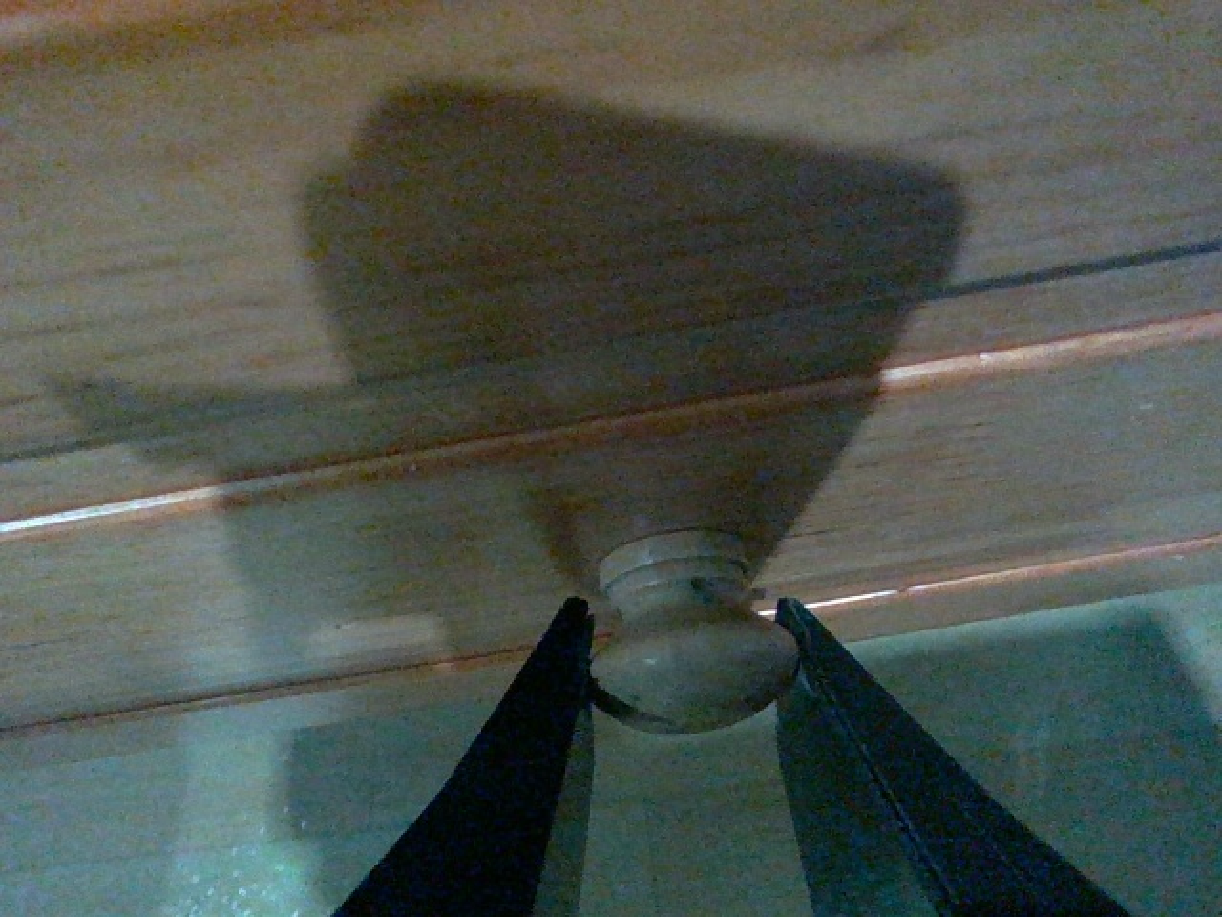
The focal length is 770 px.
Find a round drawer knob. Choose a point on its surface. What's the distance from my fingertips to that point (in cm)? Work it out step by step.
Where the fingertips would meet: at (677, 630), depth ≈ 10.2 cm
Round drawer knob: at (692, 665), depth ≈ 8.2 cm
Ahead = object depth − fingertip depth = 8.2 − 10.2 = -2.0 cm
Right of the fingertips ≈ 0.0 cm
Down from the fingertips ≈ 0.0 cm
Total distance = √(ahead² + right² + down²) = √((-2.0)² + 0.0² + 0.0²) = 2.0 cm
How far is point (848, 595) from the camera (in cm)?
12.3
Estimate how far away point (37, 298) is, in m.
0.055
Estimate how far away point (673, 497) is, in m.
0.085
